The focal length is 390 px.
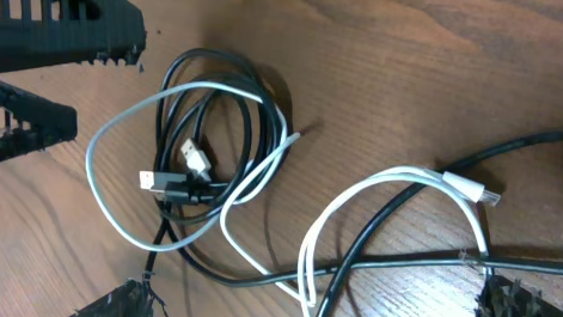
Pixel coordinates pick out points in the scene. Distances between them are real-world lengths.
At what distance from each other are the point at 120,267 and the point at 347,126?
21.7 centimetres

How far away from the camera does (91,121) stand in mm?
364

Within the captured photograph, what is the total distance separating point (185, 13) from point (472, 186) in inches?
9.49

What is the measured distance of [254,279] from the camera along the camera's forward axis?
0.696 feet

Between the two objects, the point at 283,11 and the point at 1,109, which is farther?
the point at 283,11

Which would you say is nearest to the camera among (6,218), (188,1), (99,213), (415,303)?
(415,303)

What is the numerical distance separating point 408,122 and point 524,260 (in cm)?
7.5

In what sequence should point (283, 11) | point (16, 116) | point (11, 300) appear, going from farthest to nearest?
point (11, 300)
point (283, 11)
point (16, 116)

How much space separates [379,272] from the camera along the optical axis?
176 mm

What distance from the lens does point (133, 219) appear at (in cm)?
30.3

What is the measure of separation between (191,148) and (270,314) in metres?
0.115

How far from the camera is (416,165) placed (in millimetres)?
173

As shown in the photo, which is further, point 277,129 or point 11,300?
point 11,300

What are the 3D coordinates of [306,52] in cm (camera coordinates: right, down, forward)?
(1.5, -6.0, 22.2)

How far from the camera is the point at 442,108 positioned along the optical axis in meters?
0.170

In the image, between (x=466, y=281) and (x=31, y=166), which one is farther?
(x=31, y=166)

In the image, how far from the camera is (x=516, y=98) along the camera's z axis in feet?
0.497

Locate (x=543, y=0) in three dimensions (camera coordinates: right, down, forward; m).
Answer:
(0.105, -0.064, 0.151)

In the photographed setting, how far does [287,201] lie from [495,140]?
0.109 metres

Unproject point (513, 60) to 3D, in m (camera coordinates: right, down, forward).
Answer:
(0.095, -0.040, 0.155)

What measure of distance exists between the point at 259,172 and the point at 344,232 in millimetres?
61

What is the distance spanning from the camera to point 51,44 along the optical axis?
0.110m

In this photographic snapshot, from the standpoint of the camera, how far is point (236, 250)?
23.3cm
